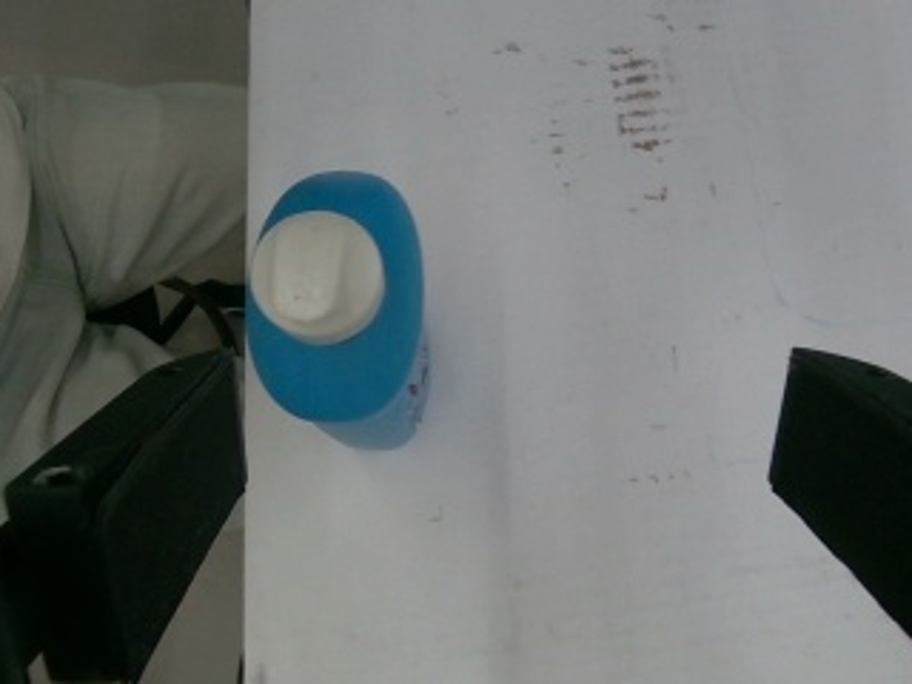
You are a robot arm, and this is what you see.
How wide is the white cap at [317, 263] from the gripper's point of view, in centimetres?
3.2 centimetres.
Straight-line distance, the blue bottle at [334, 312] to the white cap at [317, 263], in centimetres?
1.2 centimetres.
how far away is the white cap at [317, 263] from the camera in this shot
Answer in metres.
0.147 metres.
